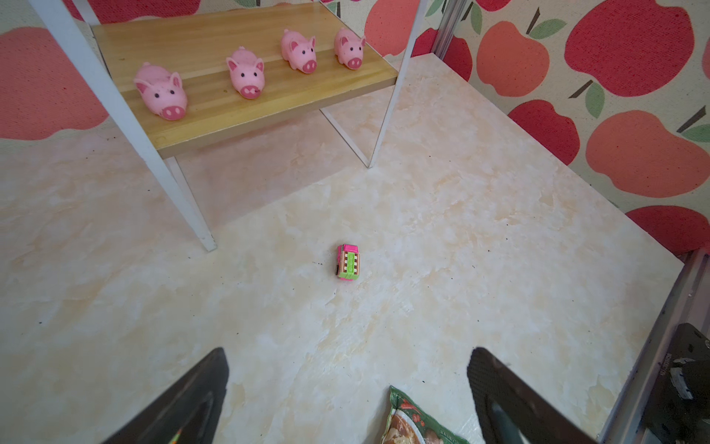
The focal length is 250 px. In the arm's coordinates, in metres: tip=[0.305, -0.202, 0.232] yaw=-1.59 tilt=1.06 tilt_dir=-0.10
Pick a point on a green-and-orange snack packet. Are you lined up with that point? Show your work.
Green-and-orange snack packet: at (415, 423)
Where the gripper would land, going straight down: (320, 382)
Error right in the picture ≈ 0.100 m
Error up in the picture ≈ -0.035 m
Picture right, in the arm's axes = (cos(yaw), sin(yaw)) = (cos(-1.59), sin(-1.59)) = (-0.019, -1.000)
Picture up, in the arm's axes = (-sin(yaw), cos(yaw)) = (1.000, -0.019)
Move = error right × picture right + error up × picture up = 0.100 × (-0.019, -1.000) + (-0.035) × (1.000, -0.019) = (-0.037, -0.099) m
Target = tip + move = (0.305, -0.202) + (-0.037, -0.099) = (0.268, -0.301) m
Length of the move = √((-0.037)² + (-0.099)²) = 0.106 m
Lined up (within 0.02 m)? 0.106 ≥ 0.02, so no
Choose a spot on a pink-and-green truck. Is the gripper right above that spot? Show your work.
Pink-and-green truck: at (348, 263)
Where the gripper would land, going straight down: (320, 382)
Error right in the picture ≈ 0.027 m
Error up in the picture ≈ 0.121 m
Picture right, in the arm's axes = (cos(yaw), sin(yaw)) = (cos(-1.59), sin(-1.59)) = (-0.019, -1.000)
Picture up, in the arm's axes = (-sin(yaw), cos(yaw)) = (1.000, -0.019)
Move = error right × picture right + error up × picture up = 0.027 × (-0.019, -1.000) + 0.121 × (1.000, -0.019) = (0.120, -0.029) m
Target = tip + move = (0.305, -0.202) + (0.120, -0.029) = (0.425, -0.231) m
Length of the move = √(0.120² + (-0.029)²) = 0.123 m
Lined up (within 0.02 m)? 0.123 ≥ 0.02, so no
